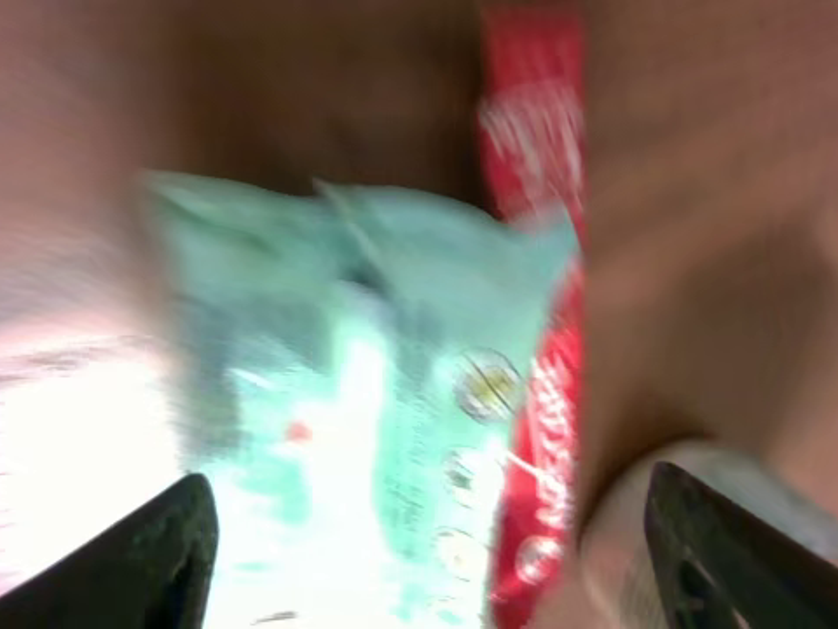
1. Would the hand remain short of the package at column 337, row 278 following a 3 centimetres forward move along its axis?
Yes
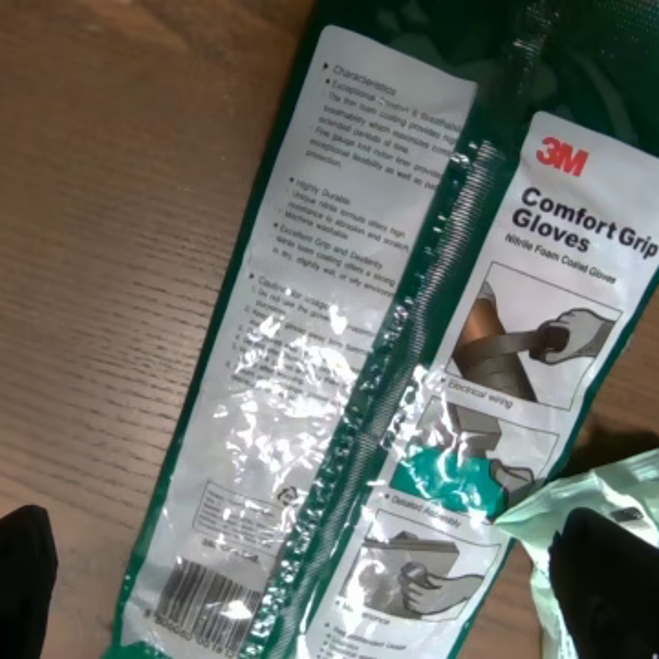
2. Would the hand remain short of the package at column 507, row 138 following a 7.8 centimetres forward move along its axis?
Yes
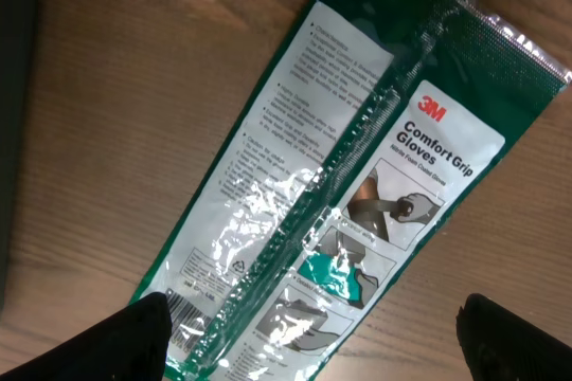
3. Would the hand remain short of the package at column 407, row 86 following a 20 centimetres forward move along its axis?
No
